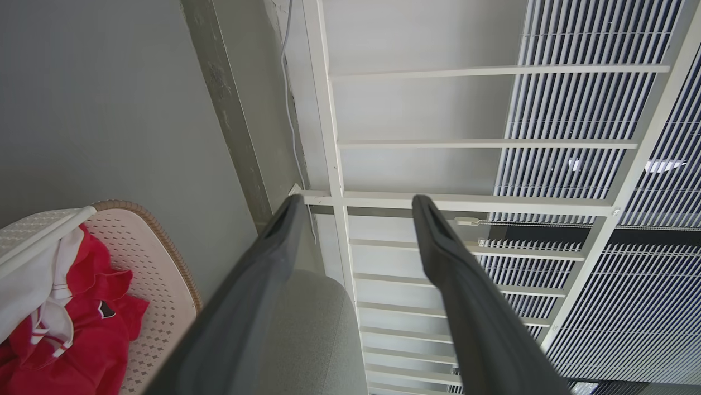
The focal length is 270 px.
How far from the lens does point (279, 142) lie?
833 millimetres

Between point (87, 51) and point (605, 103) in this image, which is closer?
point (87, 51)

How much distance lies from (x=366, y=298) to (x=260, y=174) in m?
0.833

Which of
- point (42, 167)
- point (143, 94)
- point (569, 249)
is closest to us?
point (42, 167)

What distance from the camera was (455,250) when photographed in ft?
0.266

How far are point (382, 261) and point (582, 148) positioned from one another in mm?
812

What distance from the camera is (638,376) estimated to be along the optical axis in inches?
49.40

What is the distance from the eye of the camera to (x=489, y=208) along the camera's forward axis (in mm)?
824

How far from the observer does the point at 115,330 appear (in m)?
0.386

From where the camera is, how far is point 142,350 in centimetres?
41.4

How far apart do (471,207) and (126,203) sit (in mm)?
820

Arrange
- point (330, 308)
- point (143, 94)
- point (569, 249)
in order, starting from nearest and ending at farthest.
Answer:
1. point (143, 94)
2. point (330, 308)
3. point (569, 249)

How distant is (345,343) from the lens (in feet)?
2.123

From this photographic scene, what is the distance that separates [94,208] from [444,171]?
1.006m

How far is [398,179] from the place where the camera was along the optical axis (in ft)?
3.612

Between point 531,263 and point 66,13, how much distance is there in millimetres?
1281

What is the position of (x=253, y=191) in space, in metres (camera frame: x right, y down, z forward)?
(-0.273, -0.016, 0.762)

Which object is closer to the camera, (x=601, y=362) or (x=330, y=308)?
(x=330, y=308)

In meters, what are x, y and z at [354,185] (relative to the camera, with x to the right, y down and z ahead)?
(0.015, -0.050, 1.152)

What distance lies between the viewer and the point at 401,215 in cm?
112.4

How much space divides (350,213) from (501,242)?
1.874ft

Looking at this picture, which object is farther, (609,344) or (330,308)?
(609,344)

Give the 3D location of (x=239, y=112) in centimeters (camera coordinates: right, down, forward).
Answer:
(-26.2, -20.1, 63.4)
